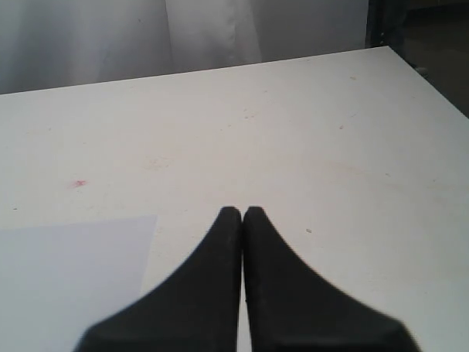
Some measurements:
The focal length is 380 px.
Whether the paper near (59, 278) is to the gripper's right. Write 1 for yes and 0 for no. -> 0
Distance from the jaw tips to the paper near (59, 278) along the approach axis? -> 0.172 m.
